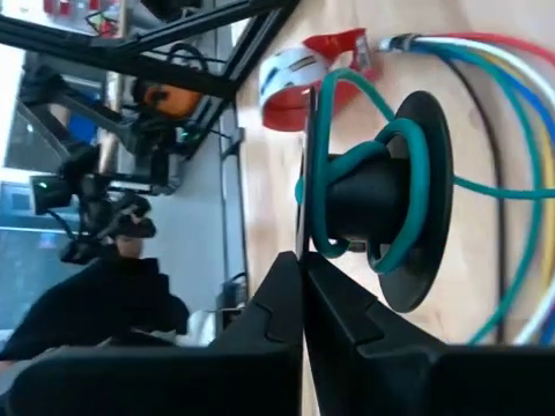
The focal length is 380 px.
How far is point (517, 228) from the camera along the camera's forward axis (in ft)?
0.843

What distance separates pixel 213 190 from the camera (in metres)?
3.012

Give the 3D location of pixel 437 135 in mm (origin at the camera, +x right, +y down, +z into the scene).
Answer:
(42, -19, 100)

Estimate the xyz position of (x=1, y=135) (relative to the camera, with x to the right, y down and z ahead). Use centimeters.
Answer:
(-272.5, -71.3, 355.6)

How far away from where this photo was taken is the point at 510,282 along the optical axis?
25.7 cm

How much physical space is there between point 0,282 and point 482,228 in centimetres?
421.5

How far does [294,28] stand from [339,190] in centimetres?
51.6

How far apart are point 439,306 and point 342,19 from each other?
0.343 m

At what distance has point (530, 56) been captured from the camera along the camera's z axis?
0.850 feet

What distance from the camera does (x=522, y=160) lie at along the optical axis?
0.258 metres

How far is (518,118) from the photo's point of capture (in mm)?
261

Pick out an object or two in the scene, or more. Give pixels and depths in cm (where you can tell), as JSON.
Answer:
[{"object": "green cord", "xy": [324, 186]}, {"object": "black spool", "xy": [393, 201], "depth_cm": 10.3}]

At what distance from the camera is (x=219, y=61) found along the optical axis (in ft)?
2.319

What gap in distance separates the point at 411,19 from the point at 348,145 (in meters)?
0.134

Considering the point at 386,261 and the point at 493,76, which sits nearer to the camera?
the point at 386,261

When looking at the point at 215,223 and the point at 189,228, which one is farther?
the point at 189,228

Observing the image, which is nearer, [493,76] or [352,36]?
[493,76]

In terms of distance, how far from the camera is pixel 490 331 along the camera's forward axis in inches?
10.31
